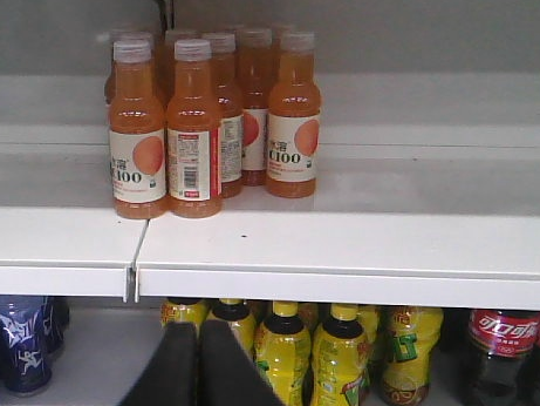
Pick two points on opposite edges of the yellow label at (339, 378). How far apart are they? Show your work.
True size ≈ 5.3 cm
Endpoints: (314, 375), (359, 381)
Size in pixels = √((359 − 314)² + (381 − 375)²) = 45 px
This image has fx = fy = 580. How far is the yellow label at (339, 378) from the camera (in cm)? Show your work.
Distance = focal length × true size ÷ size in pixels = 580 × 5.3 ÷ 45 = 68.3 cm
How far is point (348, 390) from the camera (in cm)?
69.3
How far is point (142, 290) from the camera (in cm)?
58.2
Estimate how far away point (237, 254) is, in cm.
60.0
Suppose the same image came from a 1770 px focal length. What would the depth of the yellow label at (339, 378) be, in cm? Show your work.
Distance = focal length × true size ÷ size in pixels = 1770 × 5.3 ÷ 45 = 208.5 cm
